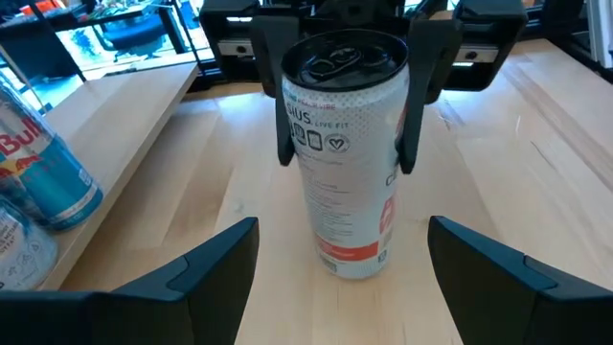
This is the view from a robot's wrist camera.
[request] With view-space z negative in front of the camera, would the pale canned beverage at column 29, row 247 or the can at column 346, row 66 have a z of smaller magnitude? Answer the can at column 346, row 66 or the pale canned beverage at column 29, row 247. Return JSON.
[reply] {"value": "the can"}
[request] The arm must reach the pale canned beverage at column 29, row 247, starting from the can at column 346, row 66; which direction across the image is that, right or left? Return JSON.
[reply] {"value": "left"}
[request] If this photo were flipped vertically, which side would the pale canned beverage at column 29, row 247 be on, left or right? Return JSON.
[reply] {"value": "left"}
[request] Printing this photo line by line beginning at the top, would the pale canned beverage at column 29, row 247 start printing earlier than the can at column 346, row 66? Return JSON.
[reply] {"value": "no"}
